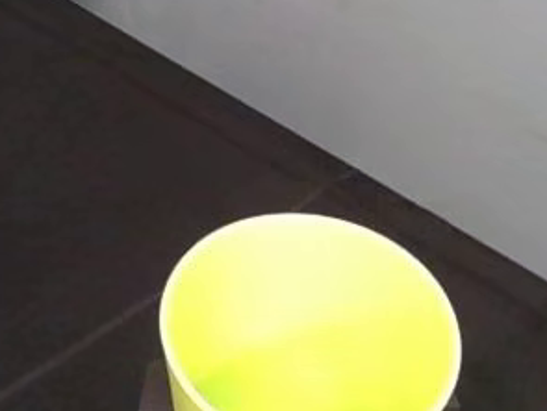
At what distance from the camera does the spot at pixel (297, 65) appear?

90.2 cm

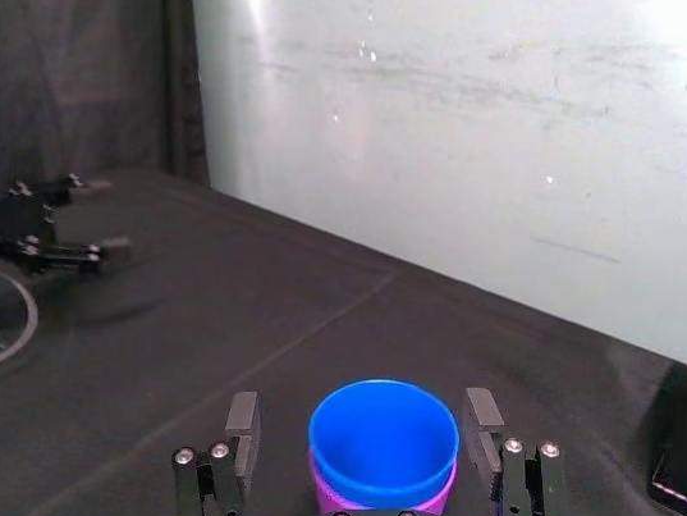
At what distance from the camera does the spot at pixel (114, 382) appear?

37.6 cm

